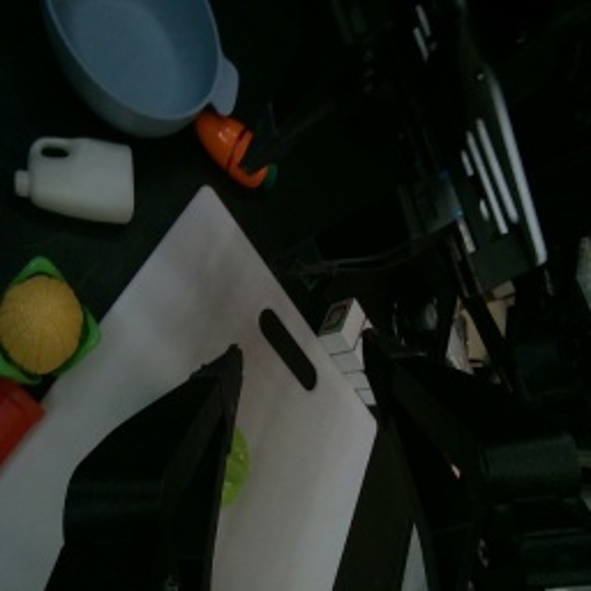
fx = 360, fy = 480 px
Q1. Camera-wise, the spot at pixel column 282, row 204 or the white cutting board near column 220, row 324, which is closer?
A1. The white cutting board near column 220, row 324.

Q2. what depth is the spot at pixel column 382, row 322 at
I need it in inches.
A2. About 19.0 inches.

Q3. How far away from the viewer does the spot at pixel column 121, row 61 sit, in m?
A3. About 0.269 meters.

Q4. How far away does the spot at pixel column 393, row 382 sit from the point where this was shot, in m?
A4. About 0.116 meters.

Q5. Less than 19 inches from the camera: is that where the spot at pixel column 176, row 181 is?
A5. Yes.

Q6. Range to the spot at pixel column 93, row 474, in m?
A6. About 0.073 meters.

